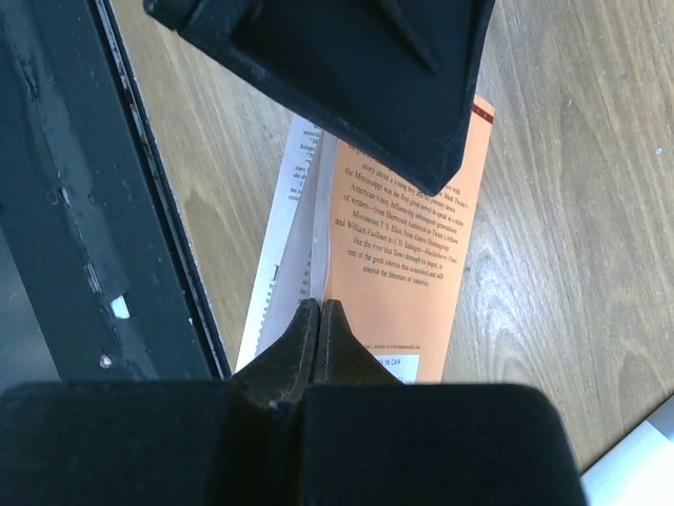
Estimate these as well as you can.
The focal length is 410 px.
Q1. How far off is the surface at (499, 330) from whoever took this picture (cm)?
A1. 26.0

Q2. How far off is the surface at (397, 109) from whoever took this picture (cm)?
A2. 9.2

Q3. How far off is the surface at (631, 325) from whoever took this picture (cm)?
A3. 24.7

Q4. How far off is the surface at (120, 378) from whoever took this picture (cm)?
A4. 30.8

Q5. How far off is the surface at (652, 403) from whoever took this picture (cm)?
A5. 25.2

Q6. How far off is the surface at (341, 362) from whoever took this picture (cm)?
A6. 8.9

